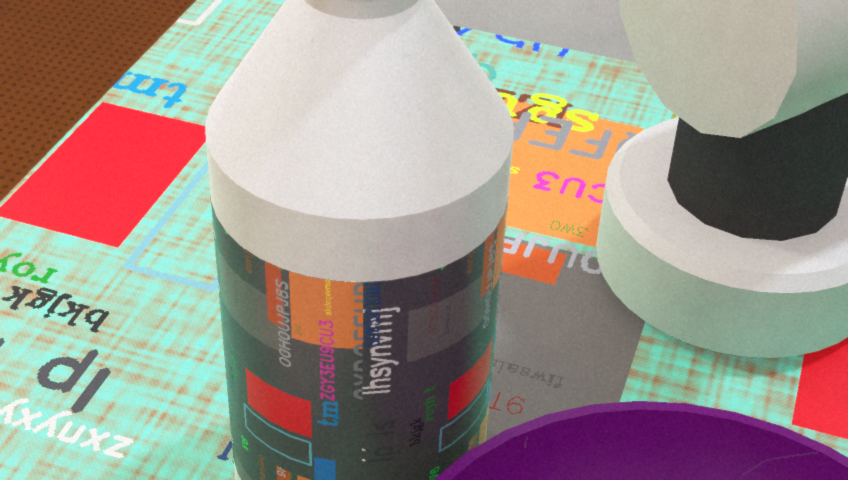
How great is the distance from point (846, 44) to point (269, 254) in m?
0.166

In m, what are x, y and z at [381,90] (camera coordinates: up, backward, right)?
(0.030, -0.273, -0.009)

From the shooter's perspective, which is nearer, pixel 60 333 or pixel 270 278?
pixel 270 278

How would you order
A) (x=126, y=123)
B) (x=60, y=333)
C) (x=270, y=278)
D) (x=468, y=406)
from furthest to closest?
(x=126, y=123) → (x=60, y=333) → (x=468, y=406) → (x=270, y=278)

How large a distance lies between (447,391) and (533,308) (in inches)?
4.74

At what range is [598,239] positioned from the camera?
44.9 cm

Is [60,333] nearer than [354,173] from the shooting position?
No

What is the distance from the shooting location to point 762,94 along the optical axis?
357mm

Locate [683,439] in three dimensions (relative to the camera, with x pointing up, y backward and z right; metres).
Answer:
(-0.052, -0.347, 0.067)

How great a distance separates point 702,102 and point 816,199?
0.177ft

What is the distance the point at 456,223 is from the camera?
286mm

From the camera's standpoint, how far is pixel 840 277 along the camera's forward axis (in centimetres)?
40.2

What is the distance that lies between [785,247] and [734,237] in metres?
0.015

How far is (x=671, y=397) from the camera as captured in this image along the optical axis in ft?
1.332

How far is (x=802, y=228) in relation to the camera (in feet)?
1.345

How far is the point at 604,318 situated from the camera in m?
0.432

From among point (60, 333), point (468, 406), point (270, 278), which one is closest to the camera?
point (270, 278)

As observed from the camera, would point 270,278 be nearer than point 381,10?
No

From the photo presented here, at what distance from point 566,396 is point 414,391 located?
104mm

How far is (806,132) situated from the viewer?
38.4 cm

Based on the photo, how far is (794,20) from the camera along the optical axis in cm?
33.8

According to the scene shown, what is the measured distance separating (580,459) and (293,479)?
0.074 m

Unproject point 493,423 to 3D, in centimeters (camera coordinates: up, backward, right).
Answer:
(-5.4, -39.5, 2.1)
